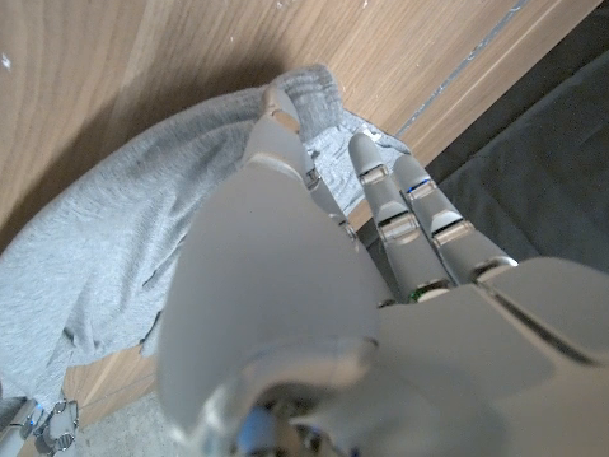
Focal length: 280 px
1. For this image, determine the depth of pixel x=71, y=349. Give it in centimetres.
28.5
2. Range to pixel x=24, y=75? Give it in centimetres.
12.6
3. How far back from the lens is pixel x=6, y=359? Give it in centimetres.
21.3
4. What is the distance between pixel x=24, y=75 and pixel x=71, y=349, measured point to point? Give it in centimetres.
26.7
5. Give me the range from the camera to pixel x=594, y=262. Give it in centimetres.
48.7
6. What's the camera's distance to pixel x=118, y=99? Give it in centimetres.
15.7
